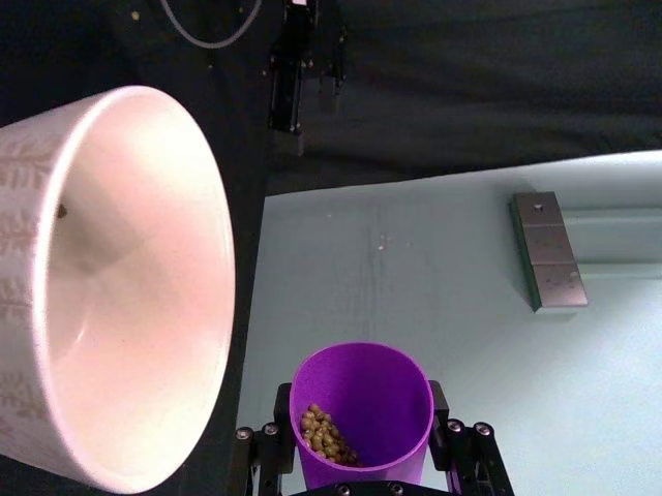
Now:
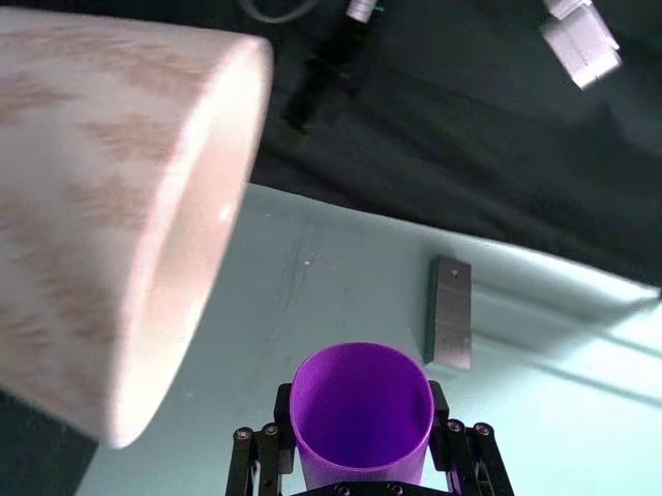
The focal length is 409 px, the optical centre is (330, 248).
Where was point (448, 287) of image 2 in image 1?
[535, 224]
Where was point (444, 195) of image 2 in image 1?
[500, 131]
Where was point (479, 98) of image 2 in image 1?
[499, 15]
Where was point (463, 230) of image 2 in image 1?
[535, 159]
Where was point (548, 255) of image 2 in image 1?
[648, 150]
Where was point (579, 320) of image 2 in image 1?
out of view
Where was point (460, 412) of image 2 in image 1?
[592, 352]
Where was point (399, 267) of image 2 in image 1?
[477, 220]
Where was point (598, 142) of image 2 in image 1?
out of view
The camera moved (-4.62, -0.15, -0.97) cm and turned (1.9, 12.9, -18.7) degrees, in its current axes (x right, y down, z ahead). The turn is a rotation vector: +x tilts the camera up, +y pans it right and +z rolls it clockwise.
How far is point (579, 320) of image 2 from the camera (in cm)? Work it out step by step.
In image 1: out of view, so can't triangulate
Depth ≈ 100.1 cm
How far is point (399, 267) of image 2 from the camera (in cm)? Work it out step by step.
In image 1: (477, 220)
Lens distortion: small
Without the rotation = (477, 220) rotated by (-1.9, -12.9, 18.7) degrees = (380, 266)
Parallax in x = 380 − 399 = -19 px
Pixels from centre = 380 − 330 = 50 px
Depth = (focal length × move right − pixels from centre × move ahead) ÷ parallax = (409 × (-4.62) − 50 × (-0.97)) ÷ (-19) = (-1889.58 − (-48.5)) ÷ (-19) = -1841.08 ÷ (-19) = 96.9 cm
